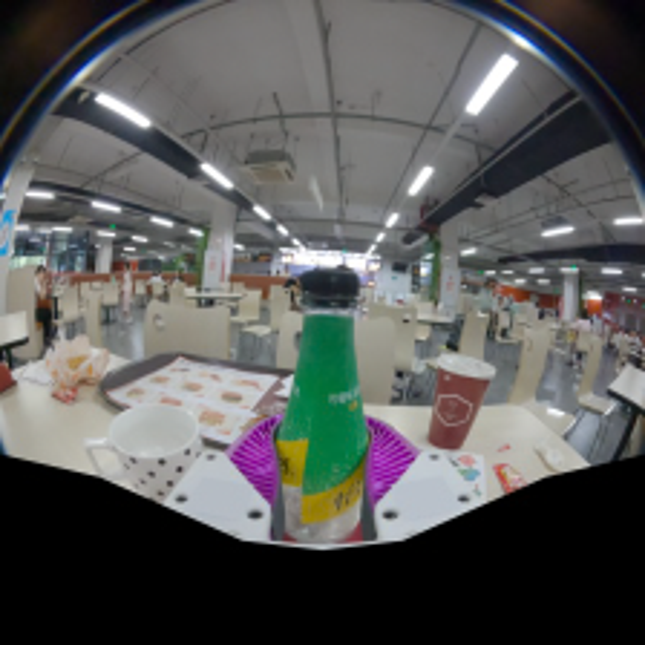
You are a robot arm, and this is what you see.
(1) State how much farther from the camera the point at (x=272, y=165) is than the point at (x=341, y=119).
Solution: 2.1 feet
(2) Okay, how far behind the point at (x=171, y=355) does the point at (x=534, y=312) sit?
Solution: 11.0 feet
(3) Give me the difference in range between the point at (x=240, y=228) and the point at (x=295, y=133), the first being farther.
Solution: 13.0 feet
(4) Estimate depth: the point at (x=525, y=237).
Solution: 16.8 feet
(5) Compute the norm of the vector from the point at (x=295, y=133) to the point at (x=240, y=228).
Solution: 14.8 feet
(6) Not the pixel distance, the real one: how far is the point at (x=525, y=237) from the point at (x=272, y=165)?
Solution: 22.5 feet
